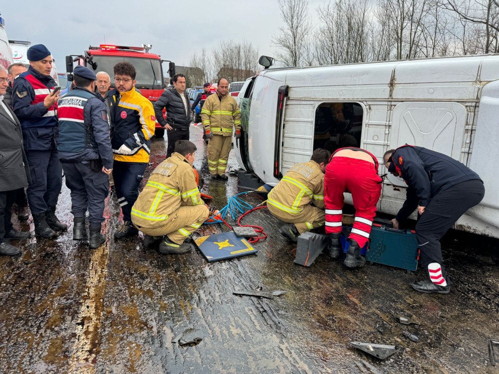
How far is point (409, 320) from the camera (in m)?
2.65
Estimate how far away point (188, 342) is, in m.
2.38
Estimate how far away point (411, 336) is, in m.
2.48
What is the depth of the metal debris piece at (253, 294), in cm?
299.6
